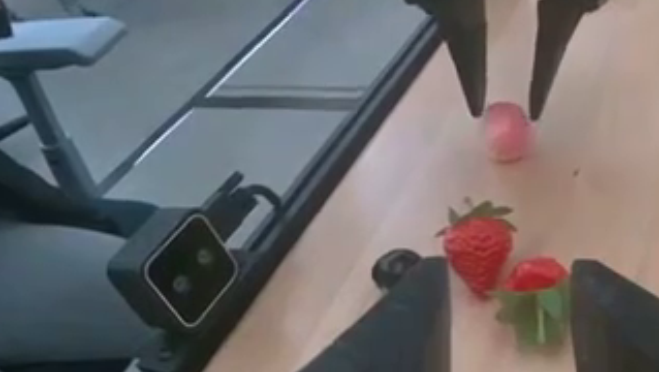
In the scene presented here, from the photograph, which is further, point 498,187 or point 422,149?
point 422,149

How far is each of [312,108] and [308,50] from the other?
545 mm

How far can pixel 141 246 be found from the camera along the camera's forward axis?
1.102ft

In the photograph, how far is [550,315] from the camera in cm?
25.3

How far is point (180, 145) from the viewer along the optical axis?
8.616 feet

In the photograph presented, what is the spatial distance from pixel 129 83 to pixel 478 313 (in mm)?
3267

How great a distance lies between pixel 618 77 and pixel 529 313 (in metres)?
0.213

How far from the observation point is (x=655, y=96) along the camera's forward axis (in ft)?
1.217

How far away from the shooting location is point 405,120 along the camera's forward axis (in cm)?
44.9

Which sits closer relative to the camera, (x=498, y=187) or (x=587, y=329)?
(x=587, y=329)

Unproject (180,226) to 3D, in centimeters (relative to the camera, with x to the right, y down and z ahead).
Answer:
(-6.9, 1.9, 34.0)

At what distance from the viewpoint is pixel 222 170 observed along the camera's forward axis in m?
2.356

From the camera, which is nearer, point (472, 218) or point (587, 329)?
point (587, 329)

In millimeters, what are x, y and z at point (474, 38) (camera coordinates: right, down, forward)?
(80, -81, 358)

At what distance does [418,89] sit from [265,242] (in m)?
0.166

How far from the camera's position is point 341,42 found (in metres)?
2.875

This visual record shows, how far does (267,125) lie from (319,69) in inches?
15.51

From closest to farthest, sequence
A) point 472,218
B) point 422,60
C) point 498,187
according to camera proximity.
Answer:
point 472,218, point 498,187, point 422,60

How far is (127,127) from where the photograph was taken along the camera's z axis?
9.748 feet

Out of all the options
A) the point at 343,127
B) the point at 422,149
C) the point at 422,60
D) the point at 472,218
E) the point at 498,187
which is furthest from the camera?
the point at 422,60

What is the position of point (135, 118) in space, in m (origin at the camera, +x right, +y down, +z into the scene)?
(-0.797, -0.285, 3.006)

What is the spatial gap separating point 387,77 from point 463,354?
0.891ft

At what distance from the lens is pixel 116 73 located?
3.542 metres
